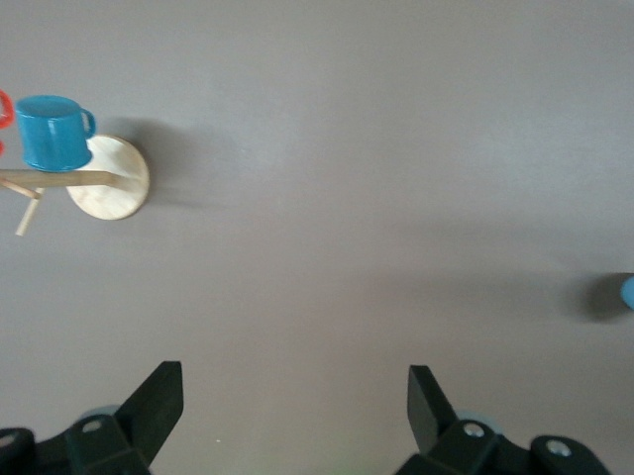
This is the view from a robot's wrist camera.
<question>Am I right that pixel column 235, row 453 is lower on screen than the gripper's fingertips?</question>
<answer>yes</answer>
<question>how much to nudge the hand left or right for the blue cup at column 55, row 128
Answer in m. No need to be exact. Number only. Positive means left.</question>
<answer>+0.30</answer>
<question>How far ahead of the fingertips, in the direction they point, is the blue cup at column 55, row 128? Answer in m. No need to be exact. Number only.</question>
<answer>0.29</answer>
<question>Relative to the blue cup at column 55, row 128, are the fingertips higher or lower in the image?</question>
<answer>lower</answer>
